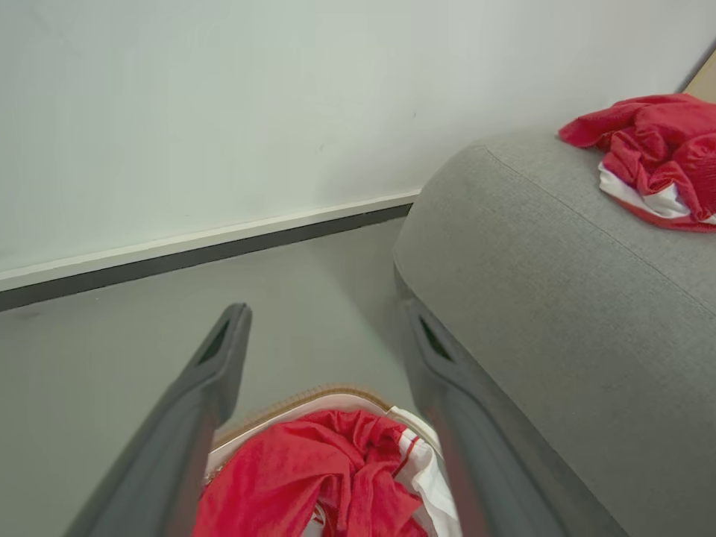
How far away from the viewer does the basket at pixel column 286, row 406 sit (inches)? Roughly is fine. 14 inches
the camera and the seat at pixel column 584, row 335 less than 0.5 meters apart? yep
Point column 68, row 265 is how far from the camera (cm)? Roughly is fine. 48 centimeters
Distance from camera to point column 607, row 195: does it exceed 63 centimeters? nope
